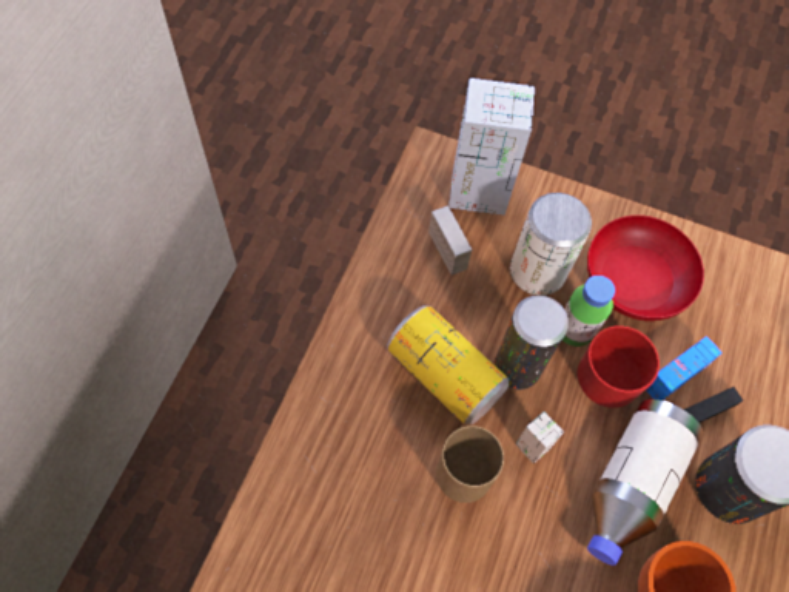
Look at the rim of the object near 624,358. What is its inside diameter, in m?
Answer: ~0.07 m.
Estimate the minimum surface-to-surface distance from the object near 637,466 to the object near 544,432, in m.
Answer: ~0.06 m.
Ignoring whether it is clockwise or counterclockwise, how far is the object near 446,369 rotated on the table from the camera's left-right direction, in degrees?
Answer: ~46 degrees.
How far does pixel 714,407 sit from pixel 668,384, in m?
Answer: ~0.07 m.
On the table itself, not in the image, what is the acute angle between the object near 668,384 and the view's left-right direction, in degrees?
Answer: ~35 degrees.
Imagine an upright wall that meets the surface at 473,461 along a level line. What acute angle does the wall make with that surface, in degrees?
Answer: ~90 degrees.
